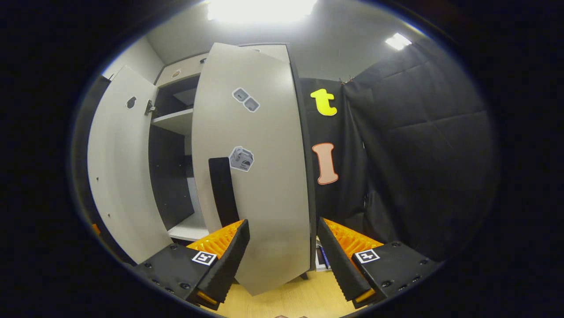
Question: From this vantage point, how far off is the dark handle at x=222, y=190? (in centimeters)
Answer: 23.8

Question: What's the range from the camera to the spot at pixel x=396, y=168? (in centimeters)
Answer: 65.8

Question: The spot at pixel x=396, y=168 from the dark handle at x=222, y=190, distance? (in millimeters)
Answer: 925

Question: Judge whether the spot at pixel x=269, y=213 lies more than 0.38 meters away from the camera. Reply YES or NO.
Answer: NO

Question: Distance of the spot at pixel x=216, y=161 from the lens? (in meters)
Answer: 0.235

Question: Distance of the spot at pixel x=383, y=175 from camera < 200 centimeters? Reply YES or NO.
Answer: YES

